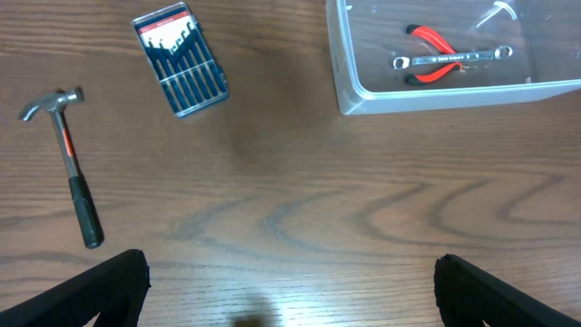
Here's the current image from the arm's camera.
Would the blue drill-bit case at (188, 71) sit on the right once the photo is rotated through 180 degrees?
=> yes
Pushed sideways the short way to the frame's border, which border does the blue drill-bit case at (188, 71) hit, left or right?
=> left
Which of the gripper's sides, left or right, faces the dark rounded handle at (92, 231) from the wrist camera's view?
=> left
